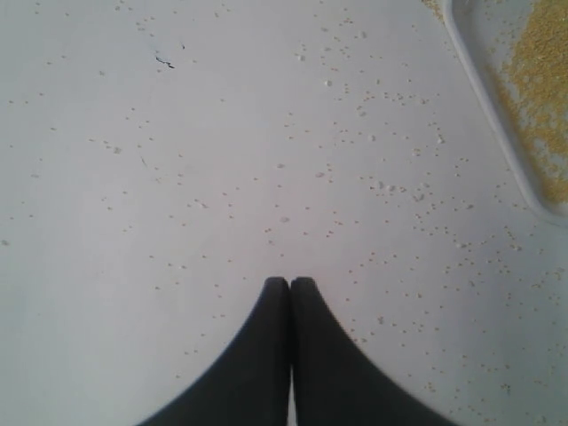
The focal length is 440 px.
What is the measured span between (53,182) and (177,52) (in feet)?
0.40

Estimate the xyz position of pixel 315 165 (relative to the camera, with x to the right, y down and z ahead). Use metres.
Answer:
(0.023, -0.020, 0.307)

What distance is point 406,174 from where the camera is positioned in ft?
1.02

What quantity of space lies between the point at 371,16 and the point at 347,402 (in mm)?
305

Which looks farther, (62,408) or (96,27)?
(96,27)

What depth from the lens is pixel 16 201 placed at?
290 mm

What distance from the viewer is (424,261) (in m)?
0.31

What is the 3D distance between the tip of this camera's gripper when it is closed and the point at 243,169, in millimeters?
191

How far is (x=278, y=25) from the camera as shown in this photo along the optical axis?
12.32 inches

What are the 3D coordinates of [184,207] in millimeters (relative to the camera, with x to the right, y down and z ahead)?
(-67, 9, 297)

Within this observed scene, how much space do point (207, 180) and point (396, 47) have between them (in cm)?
16.6

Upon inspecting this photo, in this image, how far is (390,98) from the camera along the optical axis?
0.32m

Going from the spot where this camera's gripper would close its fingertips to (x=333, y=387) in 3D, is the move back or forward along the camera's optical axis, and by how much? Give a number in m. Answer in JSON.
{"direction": "back", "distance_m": 0.051}

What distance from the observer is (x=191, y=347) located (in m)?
0.29

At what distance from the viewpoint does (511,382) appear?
1.000 ft

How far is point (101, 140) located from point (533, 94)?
305mm

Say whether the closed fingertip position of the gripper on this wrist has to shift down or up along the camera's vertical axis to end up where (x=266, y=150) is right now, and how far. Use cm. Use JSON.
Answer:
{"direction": "up", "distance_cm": 6.2}

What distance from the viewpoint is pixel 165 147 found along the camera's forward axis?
0.984 ft

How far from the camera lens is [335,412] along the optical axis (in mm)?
61

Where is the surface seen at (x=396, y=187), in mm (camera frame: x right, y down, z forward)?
(80, -4, 309)

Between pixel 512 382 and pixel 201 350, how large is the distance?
0.705 feet

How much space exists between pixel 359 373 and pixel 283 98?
0.838ft

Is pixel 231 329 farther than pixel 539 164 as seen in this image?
No

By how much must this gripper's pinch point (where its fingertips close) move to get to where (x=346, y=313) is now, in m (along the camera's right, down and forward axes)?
(0.042, 0.051, 0.180)

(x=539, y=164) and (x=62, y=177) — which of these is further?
(x=539, y=164)
